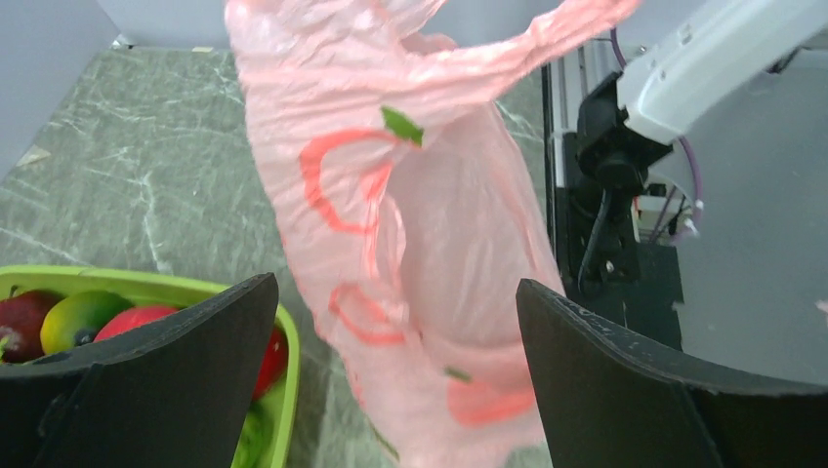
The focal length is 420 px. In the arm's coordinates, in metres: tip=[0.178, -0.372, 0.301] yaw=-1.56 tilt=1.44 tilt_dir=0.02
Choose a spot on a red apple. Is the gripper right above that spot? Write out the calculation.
Red apple: at (24, 309)
Spot straight below the gripper: (418, 376)
Offset right in the image: about -0.372 m
Offset up in the image: about 0.080 m
Image right, in the arm's axes = (cos(yaw), sin(yaw)) = (cos(-1.56), sin(-1.56)) = (0.011, -1.000)
Image up, in the arm's axes = (-sin(yaw), cos(yaw)) = (1.000, 0.011)
Move = offset right * image right + offset up * image up = -0.372 * (0.011, -1.000) + 0.080 * (1.000, 0.011) = (0.076, 0.373) m
Goal = tip + move = (0.178, -0.372) + (0.076, 0.373) = (0.254, 0.001) m
Length of the move = sqrt(0.076^2 + 0.373^2) = 0.381 m
Lined up (within 0.02 m)? 0.381 >= 0.02, so no
